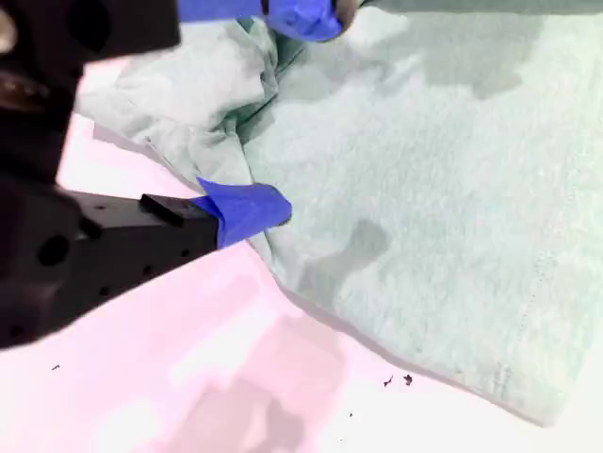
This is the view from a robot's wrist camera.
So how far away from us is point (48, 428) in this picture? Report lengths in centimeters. 16.4 cm
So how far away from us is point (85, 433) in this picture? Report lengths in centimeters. 15.7 cm
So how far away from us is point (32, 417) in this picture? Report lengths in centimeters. 17.0 cm
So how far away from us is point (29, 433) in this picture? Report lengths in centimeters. 16.7 cm
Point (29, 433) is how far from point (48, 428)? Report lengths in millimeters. 11 mm
